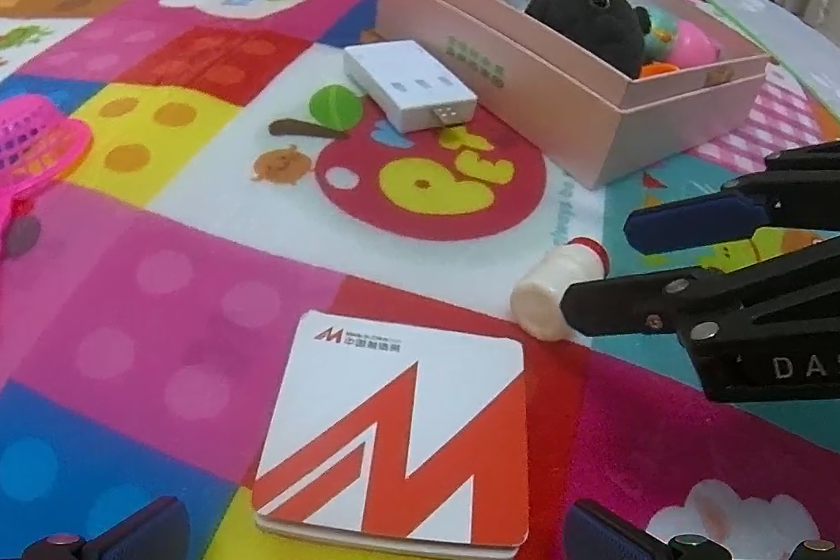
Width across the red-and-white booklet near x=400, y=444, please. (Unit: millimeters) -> Approximately 81mm.
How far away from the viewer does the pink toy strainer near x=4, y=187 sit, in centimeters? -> The depth is 23.9cm.
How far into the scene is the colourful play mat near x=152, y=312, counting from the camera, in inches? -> Around 8.5in.
